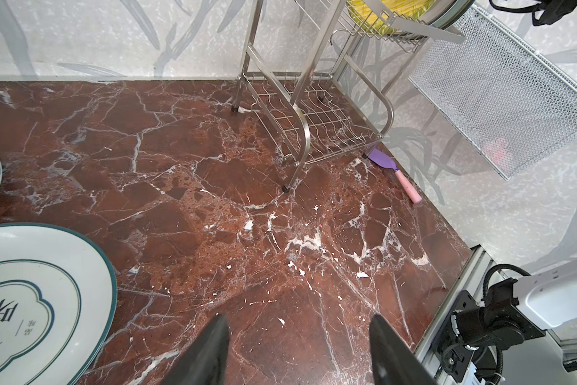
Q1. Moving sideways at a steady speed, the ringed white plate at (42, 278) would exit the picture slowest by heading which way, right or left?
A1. right

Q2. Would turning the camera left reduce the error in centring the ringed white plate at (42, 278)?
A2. yes

